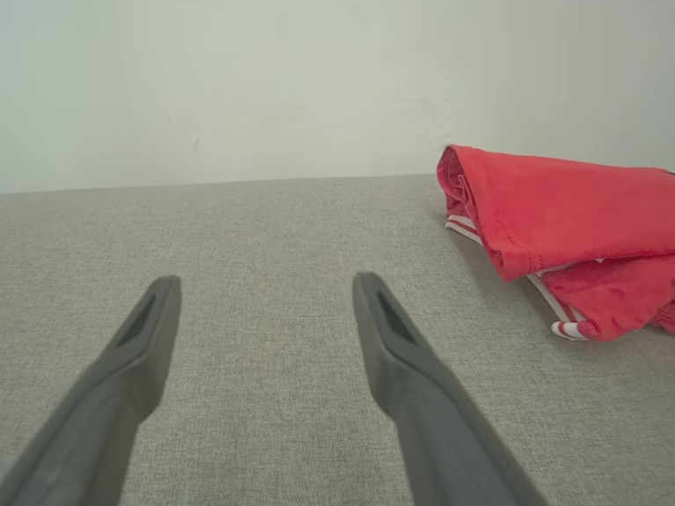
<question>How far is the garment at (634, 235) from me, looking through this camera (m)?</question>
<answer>0.244 meters from the camera.</answer>
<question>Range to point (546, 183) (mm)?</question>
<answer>I'd say 296 millimeters.</answer>
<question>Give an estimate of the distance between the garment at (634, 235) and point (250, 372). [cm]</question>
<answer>Roughly 21.1 centimeters in a straight line.</answer>
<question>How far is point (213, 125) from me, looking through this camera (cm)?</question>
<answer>The depth is 58.3 centimeters.</answer>
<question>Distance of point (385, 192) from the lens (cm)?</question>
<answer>Point (385, 192) sits about 42.6 centimeters away.</answer>
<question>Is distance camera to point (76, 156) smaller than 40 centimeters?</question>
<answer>No.</answer>
